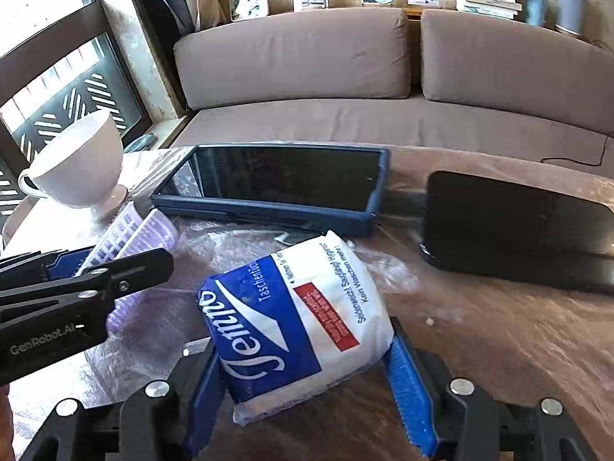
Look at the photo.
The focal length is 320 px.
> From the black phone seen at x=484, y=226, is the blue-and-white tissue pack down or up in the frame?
Down.
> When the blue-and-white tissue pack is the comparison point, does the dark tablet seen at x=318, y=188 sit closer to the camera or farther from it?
Farther.
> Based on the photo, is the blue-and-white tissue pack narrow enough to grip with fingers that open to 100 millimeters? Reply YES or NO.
YES.
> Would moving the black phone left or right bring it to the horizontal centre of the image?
Left.
